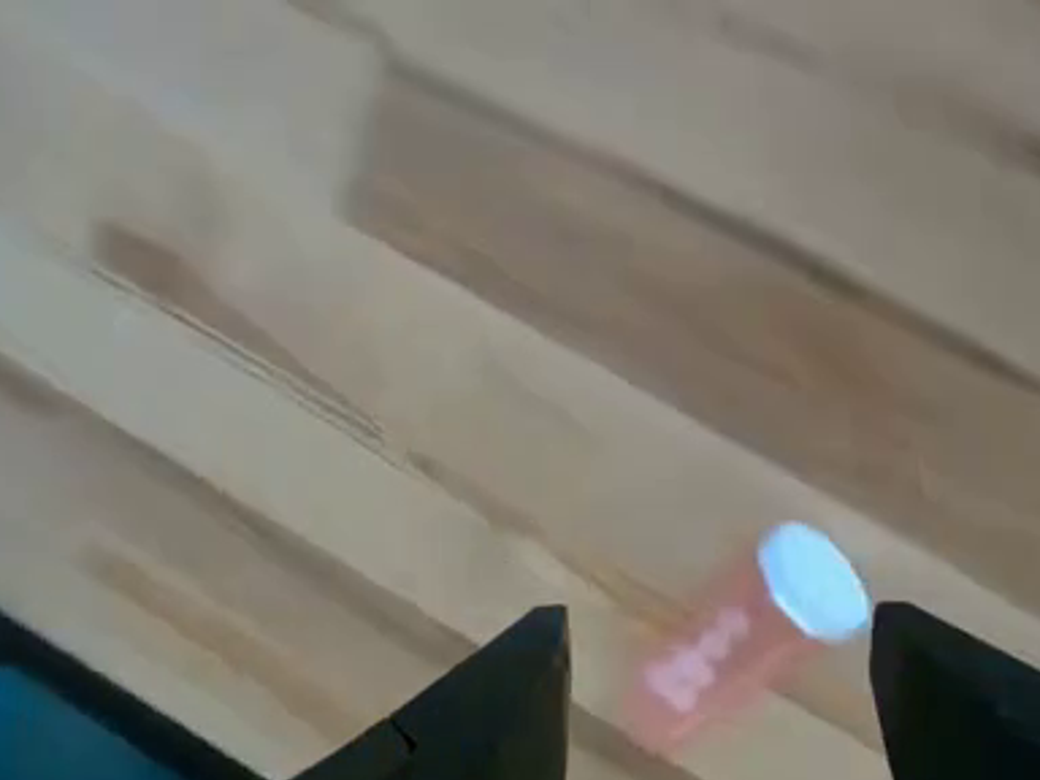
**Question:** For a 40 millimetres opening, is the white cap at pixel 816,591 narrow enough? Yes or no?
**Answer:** yes

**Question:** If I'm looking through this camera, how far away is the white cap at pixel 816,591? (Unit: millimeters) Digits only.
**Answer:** 212

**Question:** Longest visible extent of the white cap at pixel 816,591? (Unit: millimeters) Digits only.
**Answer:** 33

